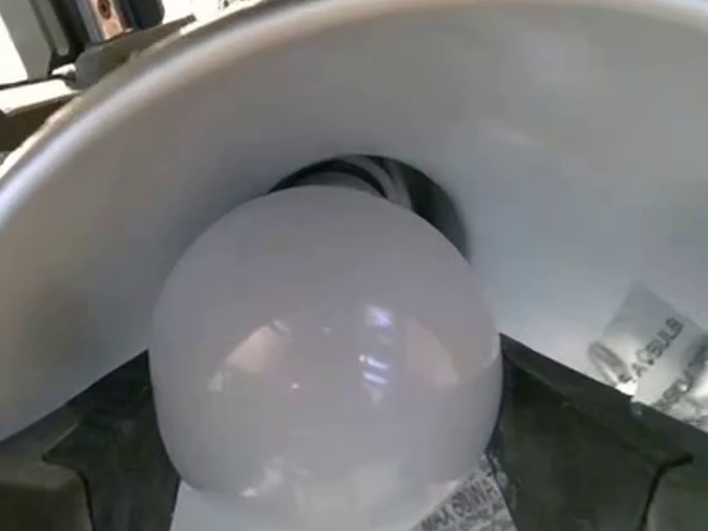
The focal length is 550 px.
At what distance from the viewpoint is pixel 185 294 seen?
82 millimetres

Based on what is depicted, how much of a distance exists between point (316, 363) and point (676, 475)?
0.145 feet

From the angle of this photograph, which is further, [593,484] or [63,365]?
[63,365]

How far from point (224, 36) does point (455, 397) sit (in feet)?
0.196

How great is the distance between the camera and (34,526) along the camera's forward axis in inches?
1.81

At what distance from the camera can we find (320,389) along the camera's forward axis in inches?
3.17

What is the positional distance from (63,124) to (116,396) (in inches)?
1.47

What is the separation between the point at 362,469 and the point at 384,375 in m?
0.014

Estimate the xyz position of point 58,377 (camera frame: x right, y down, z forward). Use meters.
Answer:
(-0.056, 0.021, 0.098)

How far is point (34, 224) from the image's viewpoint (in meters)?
0.074

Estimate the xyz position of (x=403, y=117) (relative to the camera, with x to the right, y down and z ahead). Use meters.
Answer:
(0.009, -0.028, 0.106)

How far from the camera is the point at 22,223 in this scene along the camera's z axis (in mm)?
72

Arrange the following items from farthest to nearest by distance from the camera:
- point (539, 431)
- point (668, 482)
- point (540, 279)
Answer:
point (540, 279) → point (539, 431) → point (668, 482)

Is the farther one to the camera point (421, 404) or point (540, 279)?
point (540, 279)

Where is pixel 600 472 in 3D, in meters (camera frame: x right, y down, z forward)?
(0.031, 0.027, 0.075)

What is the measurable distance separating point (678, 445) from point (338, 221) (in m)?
0.051

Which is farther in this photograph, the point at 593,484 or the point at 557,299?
the point at 557,299

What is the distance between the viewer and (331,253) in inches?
3.21

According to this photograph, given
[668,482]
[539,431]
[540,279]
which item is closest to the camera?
[668,482]

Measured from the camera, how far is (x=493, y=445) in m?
0.101

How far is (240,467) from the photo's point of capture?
0.262 ft

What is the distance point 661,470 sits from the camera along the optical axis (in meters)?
0.065
